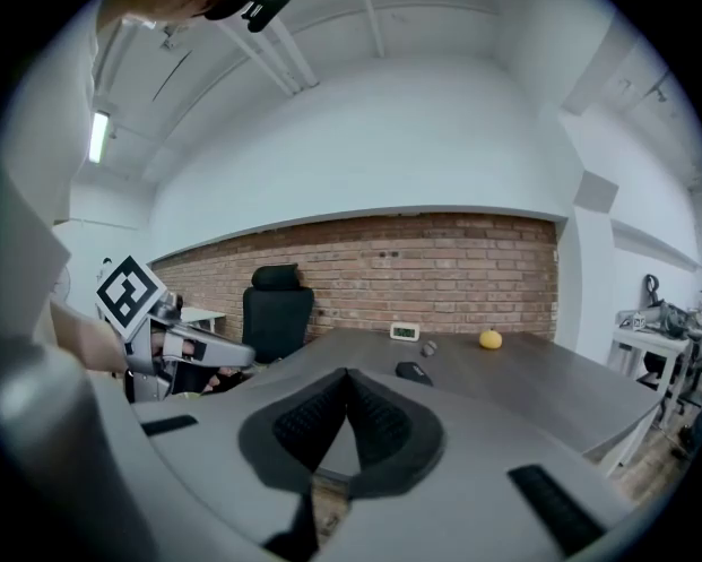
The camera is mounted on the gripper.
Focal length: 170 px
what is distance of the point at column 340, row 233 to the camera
103.1 centimetres
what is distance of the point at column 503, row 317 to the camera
75.4 centimetres
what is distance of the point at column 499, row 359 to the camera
48.2 centimetres
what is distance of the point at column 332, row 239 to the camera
104.5 centimetres
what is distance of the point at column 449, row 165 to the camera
73.0 centimetres
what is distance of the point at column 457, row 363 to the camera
50.6 centimetres
